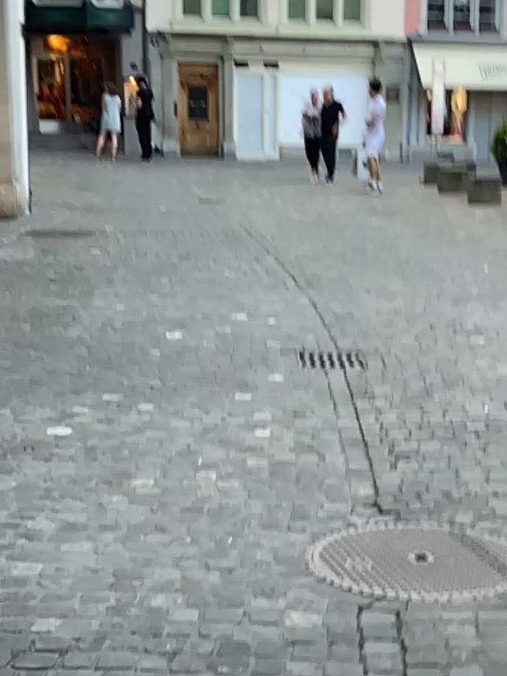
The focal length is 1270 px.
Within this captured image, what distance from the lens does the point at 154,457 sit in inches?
196

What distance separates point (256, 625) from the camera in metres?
3.39

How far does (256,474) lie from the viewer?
4.80 metres

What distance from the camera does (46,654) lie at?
10.3 ft

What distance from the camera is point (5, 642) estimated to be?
3214 millimetres

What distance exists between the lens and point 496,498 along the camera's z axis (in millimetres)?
4484
